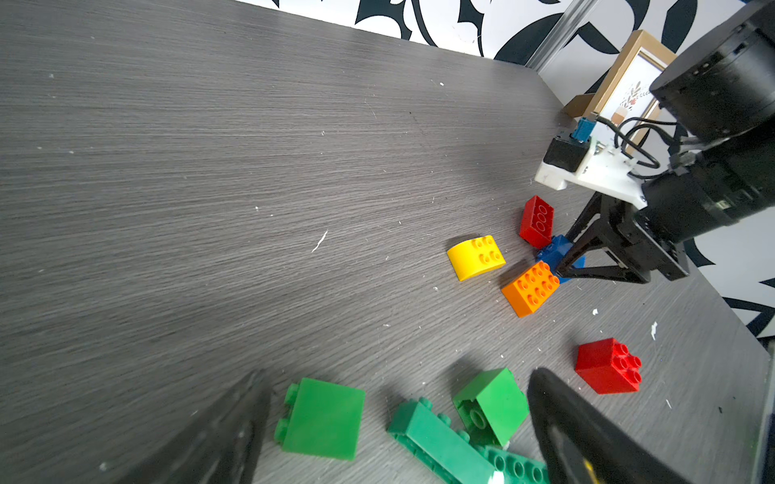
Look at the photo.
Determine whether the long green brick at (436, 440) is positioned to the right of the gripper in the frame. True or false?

true

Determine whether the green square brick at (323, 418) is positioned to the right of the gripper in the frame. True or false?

false

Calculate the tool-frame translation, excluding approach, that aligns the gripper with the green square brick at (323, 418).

Left: 3.8 centimeters, then down: 6.2 centimeters.

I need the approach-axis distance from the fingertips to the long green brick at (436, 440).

Roughly 3.1 centimeters.

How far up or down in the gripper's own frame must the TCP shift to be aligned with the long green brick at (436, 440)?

Down: 9.2 centimeters.

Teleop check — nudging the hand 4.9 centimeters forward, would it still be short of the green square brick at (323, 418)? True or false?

false

